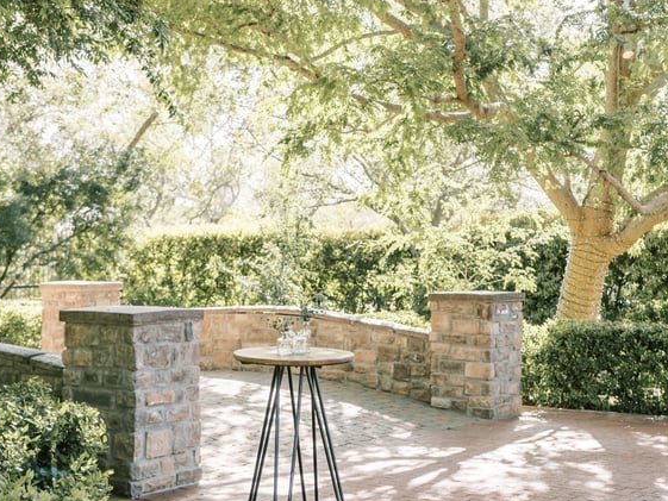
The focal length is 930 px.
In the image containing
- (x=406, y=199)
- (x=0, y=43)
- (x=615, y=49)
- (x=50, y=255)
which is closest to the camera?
(x=0, y=43)

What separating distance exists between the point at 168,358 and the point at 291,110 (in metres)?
3.94

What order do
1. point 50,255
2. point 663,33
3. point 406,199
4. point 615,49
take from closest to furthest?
point 663,33 < point 615,49 < point 406,199 < point 50,255

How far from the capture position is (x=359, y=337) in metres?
10.8

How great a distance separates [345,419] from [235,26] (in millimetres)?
4502

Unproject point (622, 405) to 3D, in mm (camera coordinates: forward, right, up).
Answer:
(9787, 3032, -1629)

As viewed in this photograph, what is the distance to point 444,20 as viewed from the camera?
10.2m

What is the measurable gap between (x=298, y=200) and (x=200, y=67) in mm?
4217

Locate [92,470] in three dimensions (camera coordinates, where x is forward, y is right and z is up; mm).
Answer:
(5825, -1489, -1357)

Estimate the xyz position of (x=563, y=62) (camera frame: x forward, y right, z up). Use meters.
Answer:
(9.38, 2.33, 1.91)

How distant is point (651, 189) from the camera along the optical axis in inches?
414

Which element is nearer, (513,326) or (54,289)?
(513,326)

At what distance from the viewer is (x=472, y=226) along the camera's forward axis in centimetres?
1336

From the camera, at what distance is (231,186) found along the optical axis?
30.7m

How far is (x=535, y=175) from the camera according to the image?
1052cm

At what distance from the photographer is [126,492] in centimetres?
635

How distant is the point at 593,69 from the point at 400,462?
6978 mm

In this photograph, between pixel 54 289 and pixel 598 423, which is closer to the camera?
pixel 598 423

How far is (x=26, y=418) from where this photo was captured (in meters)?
5.07

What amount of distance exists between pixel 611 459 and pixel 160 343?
12.1ft

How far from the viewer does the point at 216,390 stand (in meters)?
10.7

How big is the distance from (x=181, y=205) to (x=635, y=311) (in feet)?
72.6

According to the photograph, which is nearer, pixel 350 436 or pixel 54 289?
pixel 350 436
